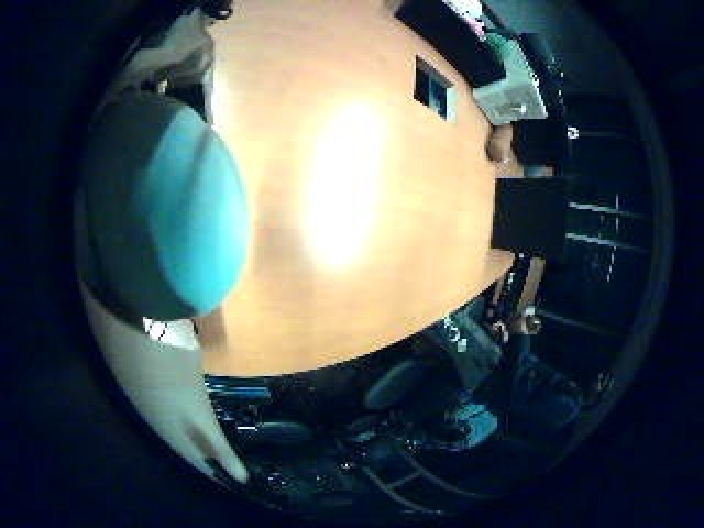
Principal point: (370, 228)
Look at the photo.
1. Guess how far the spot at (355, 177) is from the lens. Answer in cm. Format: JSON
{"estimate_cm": 25.1}
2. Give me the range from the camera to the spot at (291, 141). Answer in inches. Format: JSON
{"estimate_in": 7.7}
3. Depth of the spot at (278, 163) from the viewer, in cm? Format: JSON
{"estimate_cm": 19.2}
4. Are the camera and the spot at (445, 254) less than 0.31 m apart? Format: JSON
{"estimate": false}
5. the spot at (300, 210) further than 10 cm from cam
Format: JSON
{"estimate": true}
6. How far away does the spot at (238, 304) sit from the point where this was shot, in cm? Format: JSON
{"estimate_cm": 18.1}
